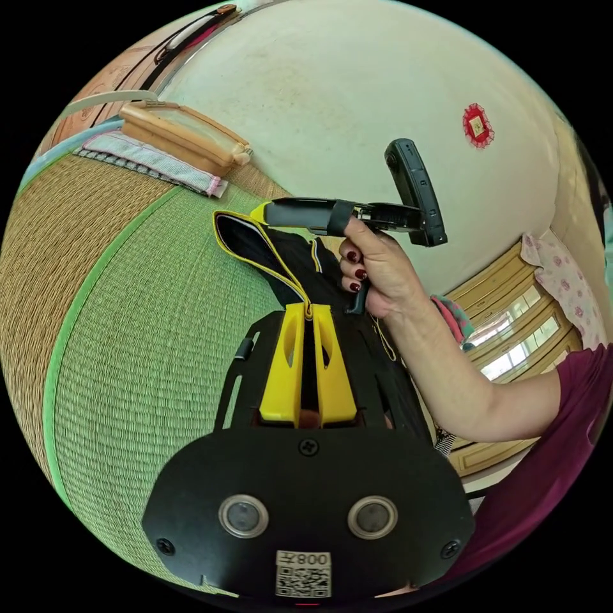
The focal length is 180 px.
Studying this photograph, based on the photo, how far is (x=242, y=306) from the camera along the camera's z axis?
21.1cm

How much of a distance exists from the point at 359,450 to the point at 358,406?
0.020 m

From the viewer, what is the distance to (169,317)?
13.5cm

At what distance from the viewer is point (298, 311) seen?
114 millimetres

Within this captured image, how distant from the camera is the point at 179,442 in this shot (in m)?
0.092

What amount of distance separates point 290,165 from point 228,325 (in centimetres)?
66.1

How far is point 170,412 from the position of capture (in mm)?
99

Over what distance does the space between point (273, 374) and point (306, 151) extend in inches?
29.33

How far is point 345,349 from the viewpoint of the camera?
0.088 m

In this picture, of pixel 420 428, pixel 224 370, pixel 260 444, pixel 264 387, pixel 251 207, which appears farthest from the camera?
pixel 420 428

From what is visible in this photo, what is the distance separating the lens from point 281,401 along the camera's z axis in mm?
65

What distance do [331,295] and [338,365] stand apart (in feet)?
1.015

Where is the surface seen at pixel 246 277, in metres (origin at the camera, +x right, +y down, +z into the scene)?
(-0.087, -0.049, 0.240)

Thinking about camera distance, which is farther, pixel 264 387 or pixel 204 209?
pixel 204 209

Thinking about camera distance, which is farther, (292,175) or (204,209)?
(292,175)

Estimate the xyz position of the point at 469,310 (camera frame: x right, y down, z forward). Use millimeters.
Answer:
(1504, -23, 1272)

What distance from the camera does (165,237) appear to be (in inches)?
6.40

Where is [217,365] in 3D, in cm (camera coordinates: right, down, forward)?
(-8.6, 5.0, 15.2)

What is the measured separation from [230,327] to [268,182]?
0.567 meters

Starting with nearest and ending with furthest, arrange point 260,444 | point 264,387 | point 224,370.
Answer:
point 260,444 < point 264,387 < point 224,370

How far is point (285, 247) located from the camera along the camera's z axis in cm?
34.5
